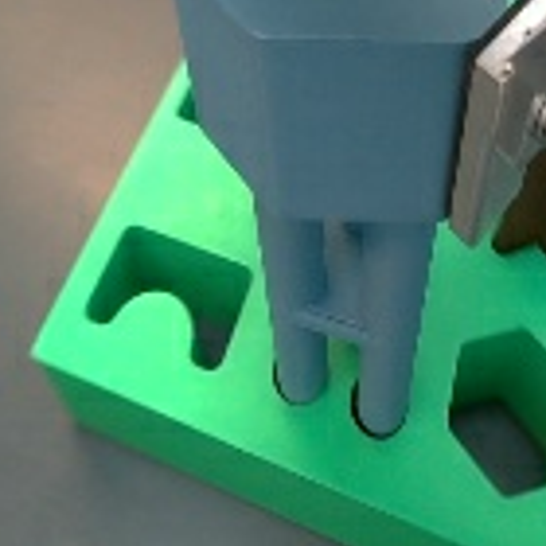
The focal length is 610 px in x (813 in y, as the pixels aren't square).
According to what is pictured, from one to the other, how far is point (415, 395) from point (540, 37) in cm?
14.7

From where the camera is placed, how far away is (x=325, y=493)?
22.7 cm

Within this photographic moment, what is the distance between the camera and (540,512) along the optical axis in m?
0.209

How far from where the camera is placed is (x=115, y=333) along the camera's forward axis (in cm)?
25.5

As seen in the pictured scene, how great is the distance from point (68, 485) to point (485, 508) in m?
0.179

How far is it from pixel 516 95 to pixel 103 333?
0.629 ft

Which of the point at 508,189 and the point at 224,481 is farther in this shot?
the point at 224,481

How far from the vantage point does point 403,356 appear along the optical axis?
19.6cm

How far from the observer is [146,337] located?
25.3 cm

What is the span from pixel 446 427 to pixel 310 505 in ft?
0.191

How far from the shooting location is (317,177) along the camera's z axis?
0.140 metres

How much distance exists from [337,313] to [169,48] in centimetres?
24.8

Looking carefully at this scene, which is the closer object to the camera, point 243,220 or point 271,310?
point 271,310

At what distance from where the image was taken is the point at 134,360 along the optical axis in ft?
0.817

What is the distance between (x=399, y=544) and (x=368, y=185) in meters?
0.133

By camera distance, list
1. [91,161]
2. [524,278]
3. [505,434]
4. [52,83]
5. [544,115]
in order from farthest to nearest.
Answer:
[52,83] → [91,161] → [505,434] → [524,278] → [544,115]

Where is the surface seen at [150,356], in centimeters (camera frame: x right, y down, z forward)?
(-4.7, 2.4, 24.9)

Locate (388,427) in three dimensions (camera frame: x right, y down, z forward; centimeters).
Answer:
(4.2, 4.2, 22.0)

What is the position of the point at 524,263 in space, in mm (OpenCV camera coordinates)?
(107, -3, 250)

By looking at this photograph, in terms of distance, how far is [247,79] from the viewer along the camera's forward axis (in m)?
0.128

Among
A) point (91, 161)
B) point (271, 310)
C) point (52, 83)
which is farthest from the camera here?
point (52, 83)

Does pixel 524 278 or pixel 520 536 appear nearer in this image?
pixel 520 536

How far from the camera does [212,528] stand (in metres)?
0.269
